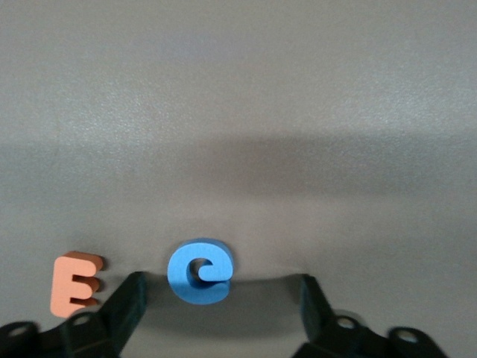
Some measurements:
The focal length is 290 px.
Q1. Teleop here, how wide is the blue letter at (209, 290) so I can set the jaws?
A1. Around 3.1 centimetres.

Q2. For this image, determine the depth of the blue letter at (209, 290).
A2. Around 14.1 centimetres.

